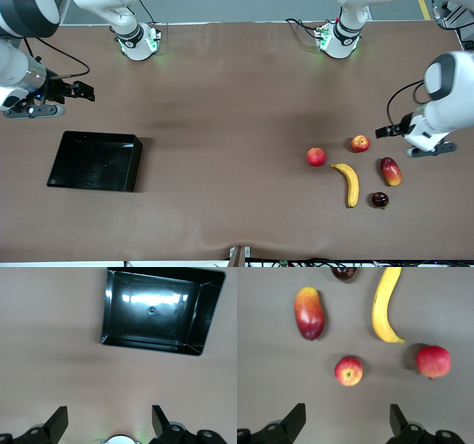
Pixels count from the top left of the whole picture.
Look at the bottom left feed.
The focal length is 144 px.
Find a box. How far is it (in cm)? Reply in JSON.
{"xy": [163, 309], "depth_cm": 50.2}
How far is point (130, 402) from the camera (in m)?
0.616
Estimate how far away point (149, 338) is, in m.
0.533
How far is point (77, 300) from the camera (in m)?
0.493
